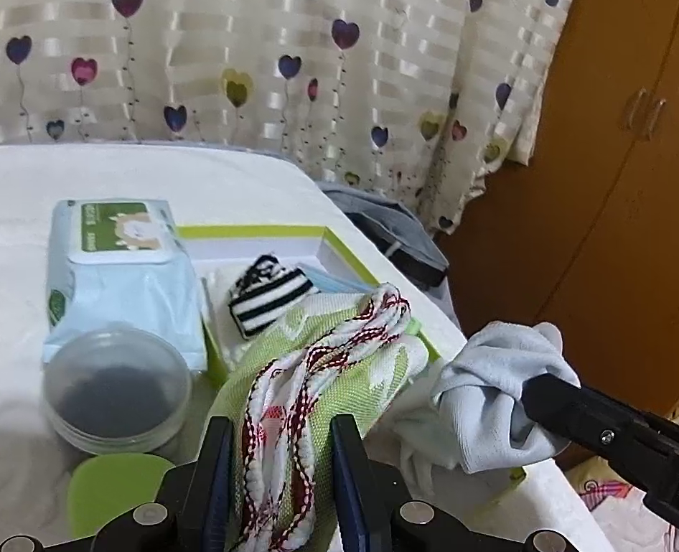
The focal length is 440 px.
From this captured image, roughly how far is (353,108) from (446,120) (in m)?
0.25

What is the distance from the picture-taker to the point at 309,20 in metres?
0.70

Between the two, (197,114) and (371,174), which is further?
(371,174)

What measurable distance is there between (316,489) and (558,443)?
0.10 metres

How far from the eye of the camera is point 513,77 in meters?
0.89

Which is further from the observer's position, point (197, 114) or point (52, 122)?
point (197, 114)

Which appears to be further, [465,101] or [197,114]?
[465,101]

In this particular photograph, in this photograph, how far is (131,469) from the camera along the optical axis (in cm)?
14.3

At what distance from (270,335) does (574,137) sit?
3.327 ft

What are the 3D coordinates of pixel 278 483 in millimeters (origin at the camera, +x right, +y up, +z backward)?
(-13, -48, -94)

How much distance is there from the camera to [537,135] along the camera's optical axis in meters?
0.97

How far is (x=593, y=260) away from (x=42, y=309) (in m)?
0.99

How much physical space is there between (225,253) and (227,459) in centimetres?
28.8

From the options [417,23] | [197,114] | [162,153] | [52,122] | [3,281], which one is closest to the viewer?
[3,281]

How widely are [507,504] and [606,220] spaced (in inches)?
31.43

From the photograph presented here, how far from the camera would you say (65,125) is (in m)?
0.60

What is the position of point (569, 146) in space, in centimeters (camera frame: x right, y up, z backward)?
(54.0, 30.5, -90.2)

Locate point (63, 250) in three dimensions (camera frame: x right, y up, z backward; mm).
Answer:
(-164, 19, -228)

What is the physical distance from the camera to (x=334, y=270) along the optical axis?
407 millimetres

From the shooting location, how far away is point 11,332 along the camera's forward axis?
233 millimetres

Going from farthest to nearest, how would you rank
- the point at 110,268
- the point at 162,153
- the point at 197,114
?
the point at 197,114
the point at 162,153
the point at 110,268

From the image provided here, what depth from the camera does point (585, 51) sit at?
819 mm

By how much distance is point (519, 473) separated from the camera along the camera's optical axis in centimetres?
24.2
